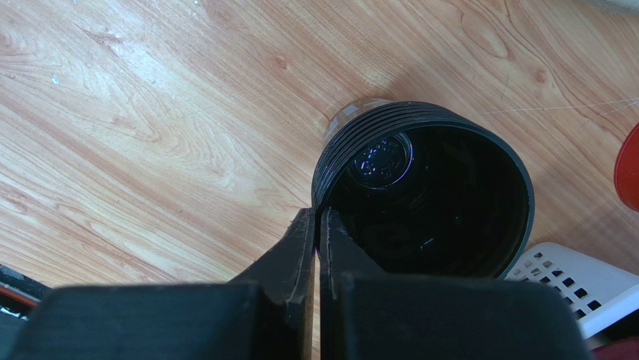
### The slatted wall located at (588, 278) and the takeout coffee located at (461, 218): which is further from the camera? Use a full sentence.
Of the slatted wall located at (588, 278) and the takeout coffee located at (461, 218), the camera is farther from the slatted wall.

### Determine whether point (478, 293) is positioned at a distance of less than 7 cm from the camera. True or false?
True.

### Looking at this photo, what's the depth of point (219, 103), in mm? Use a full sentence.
Measured from the camera, point (219, 103) is 249 mm away.

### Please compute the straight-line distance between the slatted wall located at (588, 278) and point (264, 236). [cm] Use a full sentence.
Measured in 3D, the distance from the slatted wall located at (588, 278) to point (264, 236) is 22.9 cm.

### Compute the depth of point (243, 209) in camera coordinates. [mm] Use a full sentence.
Point (243, 209) sits 282 mm from the camera.

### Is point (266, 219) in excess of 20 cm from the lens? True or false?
True.

